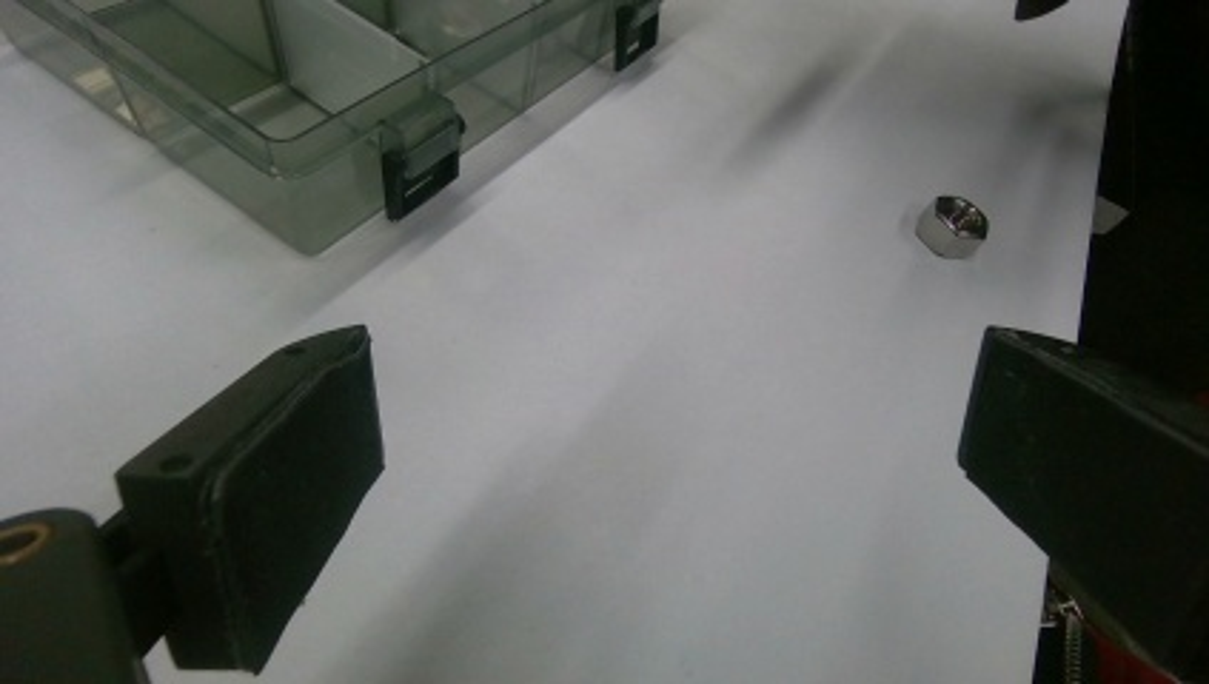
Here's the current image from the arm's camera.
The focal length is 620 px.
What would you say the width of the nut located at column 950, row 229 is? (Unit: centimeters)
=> 2.2 cm
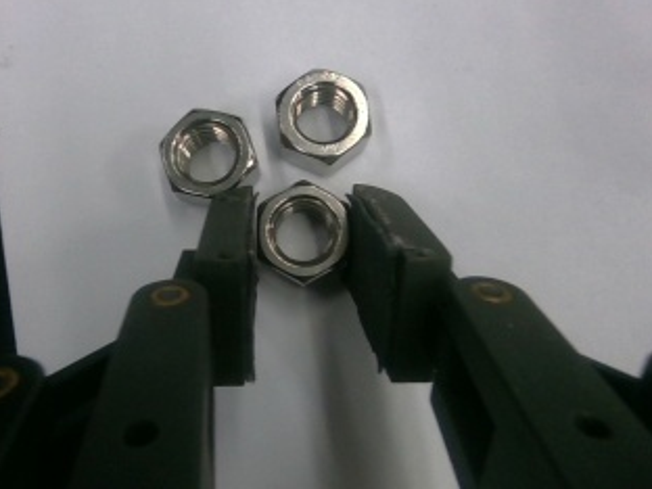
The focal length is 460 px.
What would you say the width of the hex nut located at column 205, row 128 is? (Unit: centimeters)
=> 2.0 cm
